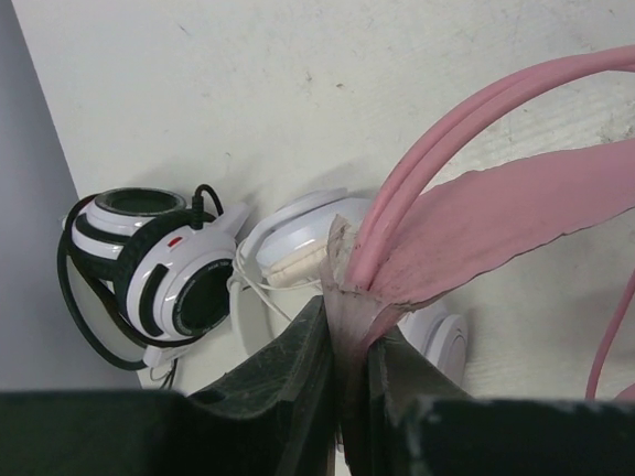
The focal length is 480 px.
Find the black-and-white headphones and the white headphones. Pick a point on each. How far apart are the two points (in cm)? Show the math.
Black-and-white headphones: at (146, 246), depth ≈ 32.8 cm
White headphones: at (284, 240), depth ≈ 29.9 cm
Gap in the image plane ≈ 10.1 cm
Depth gap = 32.8 − 29.9 = 2.9 cm
Straight-line distance = √(gap in the image plane² + depth gap²) = √(10.1² + 2.9²) = 10.5 cm
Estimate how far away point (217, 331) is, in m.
0.427
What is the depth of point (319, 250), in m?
0.293
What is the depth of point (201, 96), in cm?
40.8
